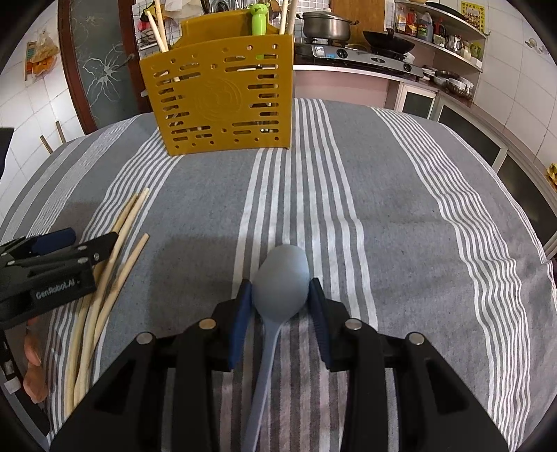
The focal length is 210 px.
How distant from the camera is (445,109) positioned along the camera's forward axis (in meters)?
0.820

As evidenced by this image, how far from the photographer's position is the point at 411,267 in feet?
0.422

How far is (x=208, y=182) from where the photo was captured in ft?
0.624

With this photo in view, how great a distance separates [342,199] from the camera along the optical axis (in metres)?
0.171

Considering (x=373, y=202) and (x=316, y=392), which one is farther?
(x=373, y=202)

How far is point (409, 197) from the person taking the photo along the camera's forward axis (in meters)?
0.173

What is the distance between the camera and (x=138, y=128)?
28.6 cm

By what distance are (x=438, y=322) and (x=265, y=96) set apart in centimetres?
24.0

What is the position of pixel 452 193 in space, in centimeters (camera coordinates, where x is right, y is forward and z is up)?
(18.9, 17.5, 3.8)

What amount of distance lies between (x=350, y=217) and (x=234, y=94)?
0.522ft

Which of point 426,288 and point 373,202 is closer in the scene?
point 426,288

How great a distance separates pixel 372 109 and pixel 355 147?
0.534ft

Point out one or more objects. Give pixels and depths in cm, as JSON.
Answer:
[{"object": "grey spoon", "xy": [280, 282], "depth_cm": 11.4}, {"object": "striped tabletop", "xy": [400, 208], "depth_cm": 16.4}, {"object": "yellow holder", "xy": [219, 101], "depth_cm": 18.3}]

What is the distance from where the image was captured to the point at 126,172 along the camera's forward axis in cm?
21.1

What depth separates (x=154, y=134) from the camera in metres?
0.267

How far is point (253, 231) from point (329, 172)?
95 millimetres

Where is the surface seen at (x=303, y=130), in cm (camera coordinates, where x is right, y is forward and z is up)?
(3.1, 25.0, 12.3)

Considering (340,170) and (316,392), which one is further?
(340,170)
